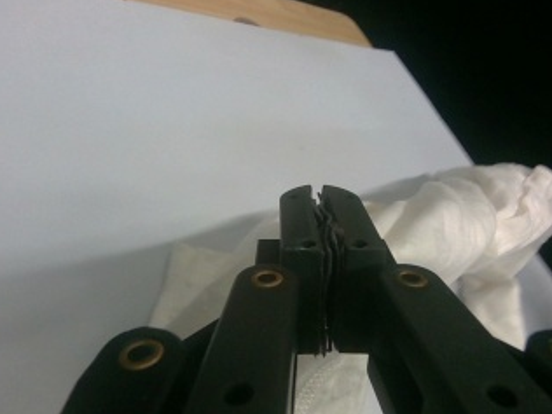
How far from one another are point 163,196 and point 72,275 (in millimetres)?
66

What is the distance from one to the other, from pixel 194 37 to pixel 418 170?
0.858 feet

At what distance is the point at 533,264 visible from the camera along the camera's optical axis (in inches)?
17.71

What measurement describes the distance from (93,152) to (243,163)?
98 millimetres

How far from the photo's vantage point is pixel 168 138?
0.806 feet

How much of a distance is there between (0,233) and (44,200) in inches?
0.96

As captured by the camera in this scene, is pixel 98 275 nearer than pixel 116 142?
Yes

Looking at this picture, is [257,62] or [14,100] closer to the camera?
[14,100]

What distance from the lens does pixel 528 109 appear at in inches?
27.01

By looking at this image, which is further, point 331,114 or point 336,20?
point 336,20

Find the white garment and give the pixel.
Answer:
[460,226]

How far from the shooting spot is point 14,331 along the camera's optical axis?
153mm

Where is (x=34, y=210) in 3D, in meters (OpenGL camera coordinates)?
(-0.114, -0.002, -0.180)

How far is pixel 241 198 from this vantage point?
25.3 cm

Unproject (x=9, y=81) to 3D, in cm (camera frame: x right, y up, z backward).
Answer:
(-14.5, 6.8, -20.6)

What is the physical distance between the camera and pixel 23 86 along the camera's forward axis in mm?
210

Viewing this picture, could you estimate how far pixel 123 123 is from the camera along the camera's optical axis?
0.764 feet

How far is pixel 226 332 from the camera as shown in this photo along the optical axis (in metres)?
0.06
